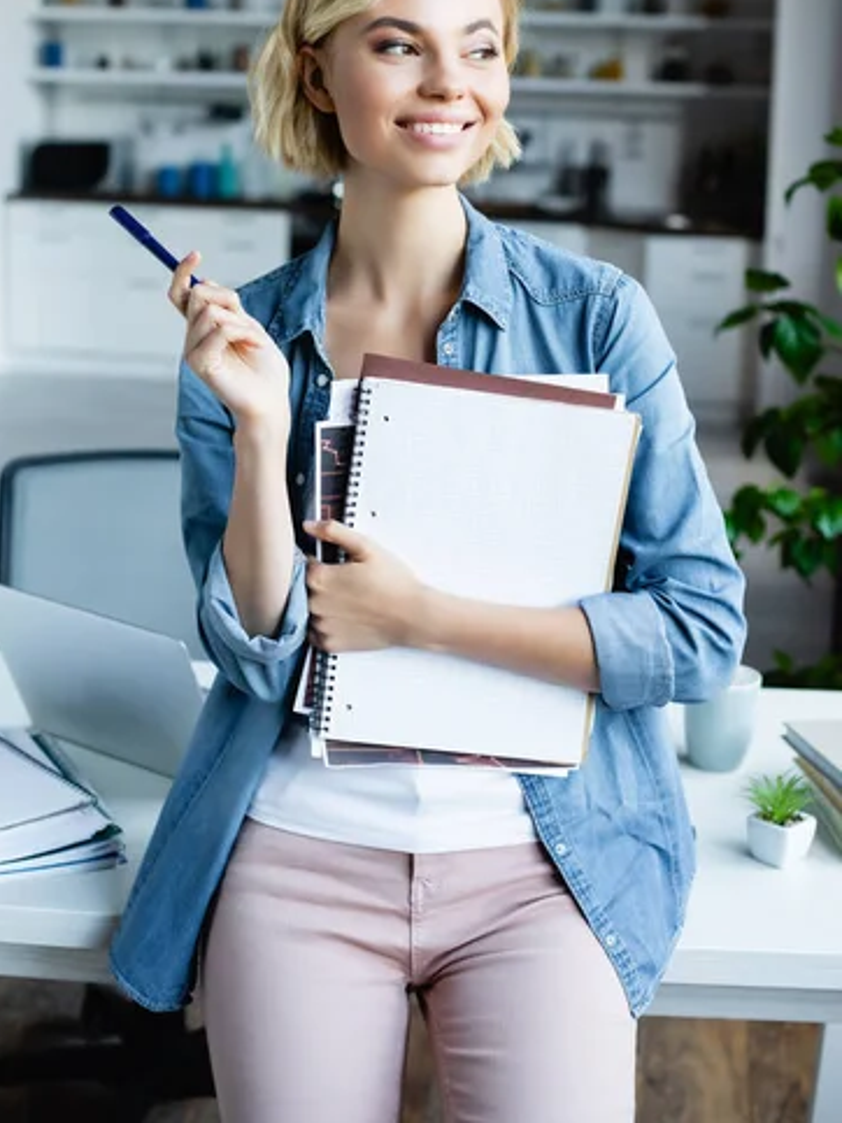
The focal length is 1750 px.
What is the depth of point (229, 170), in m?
8.797
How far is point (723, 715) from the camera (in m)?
1.575
